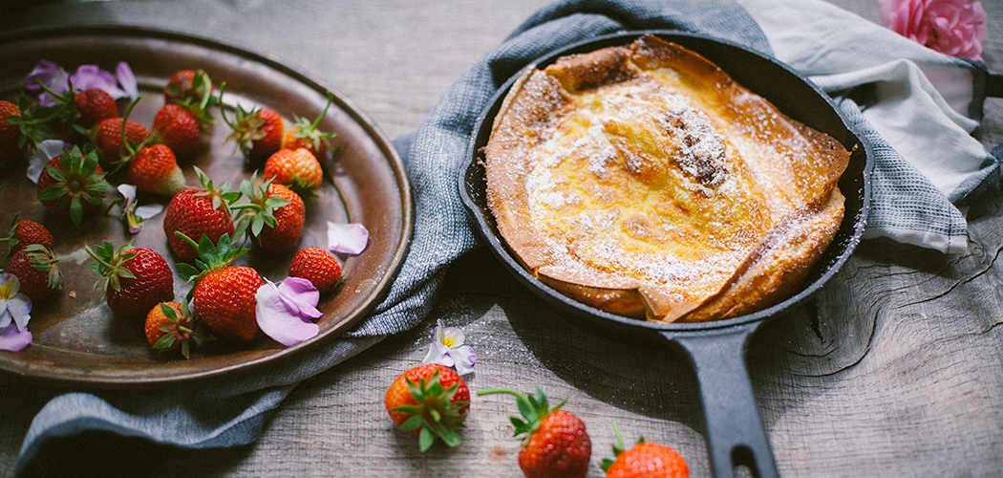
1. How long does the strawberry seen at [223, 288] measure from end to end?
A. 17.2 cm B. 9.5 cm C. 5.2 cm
C
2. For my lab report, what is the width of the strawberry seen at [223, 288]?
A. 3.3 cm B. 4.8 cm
A
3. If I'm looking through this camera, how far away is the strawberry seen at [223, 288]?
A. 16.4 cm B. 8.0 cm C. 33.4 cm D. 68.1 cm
C
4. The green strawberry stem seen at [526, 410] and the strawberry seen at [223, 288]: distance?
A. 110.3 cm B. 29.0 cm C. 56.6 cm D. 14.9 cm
D
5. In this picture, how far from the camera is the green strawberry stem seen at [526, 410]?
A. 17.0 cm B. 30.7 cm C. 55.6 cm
B
